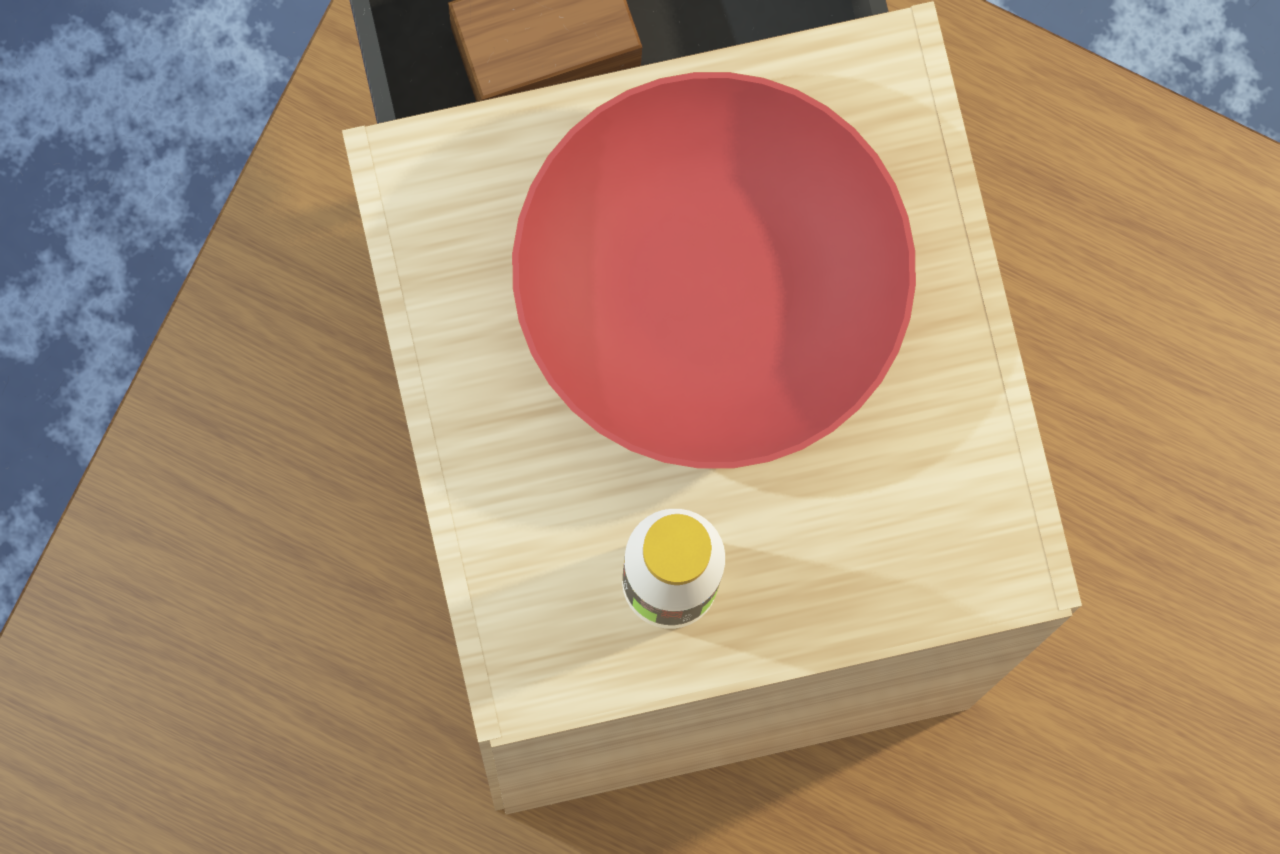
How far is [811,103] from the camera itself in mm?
1948

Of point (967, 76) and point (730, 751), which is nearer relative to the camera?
point (730, 751)

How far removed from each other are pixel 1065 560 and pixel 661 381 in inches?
8.10

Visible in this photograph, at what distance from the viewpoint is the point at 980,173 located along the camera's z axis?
98.47 inches

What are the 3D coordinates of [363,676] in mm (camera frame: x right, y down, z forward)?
(-161, 145, 2448)

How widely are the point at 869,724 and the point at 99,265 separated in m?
0.936

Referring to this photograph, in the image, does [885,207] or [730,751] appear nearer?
[885,207]

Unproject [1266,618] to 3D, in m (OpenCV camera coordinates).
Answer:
(0.367, 0.112, 2.463)

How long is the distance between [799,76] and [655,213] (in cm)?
9.6

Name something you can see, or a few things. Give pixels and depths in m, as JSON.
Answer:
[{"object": "bowl", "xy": [713, 270], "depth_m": 1.974}]

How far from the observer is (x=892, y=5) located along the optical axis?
99.05 inches

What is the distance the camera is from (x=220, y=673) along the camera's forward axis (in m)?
2.447

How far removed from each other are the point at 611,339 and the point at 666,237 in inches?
2.19

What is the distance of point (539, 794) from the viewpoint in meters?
2.334

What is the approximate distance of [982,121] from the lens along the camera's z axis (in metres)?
2.506

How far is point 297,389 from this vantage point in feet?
8.115

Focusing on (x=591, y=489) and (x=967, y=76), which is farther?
(x=967, y=76)

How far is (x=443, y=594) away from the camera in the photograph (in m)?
2.457
